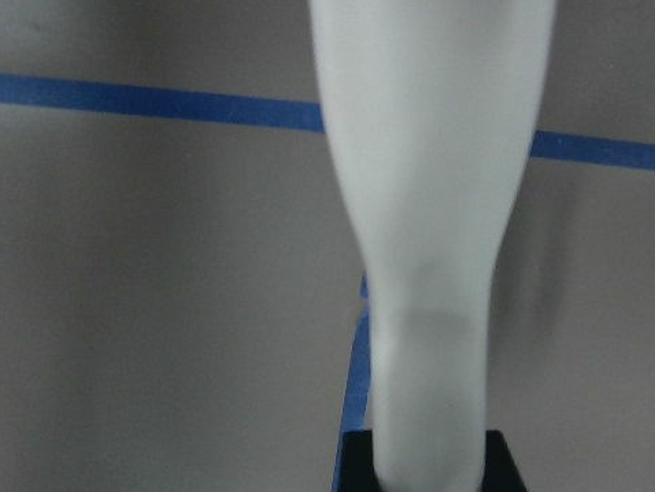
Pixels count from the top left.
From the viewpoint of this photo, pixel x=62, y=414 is 0.278m away.
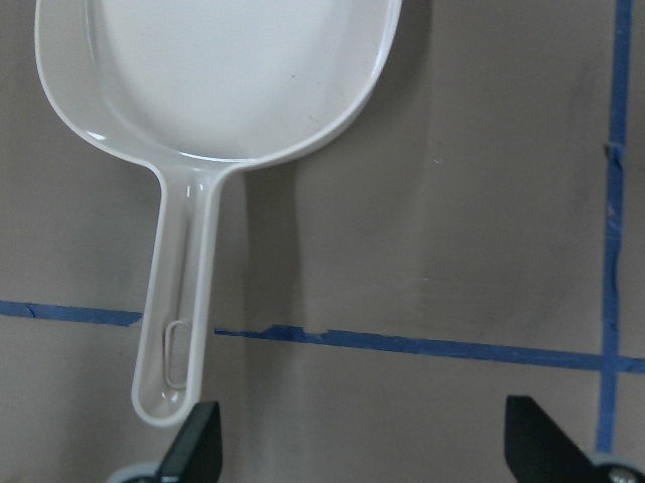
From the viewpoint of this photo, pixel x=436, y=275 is 0.288m away.
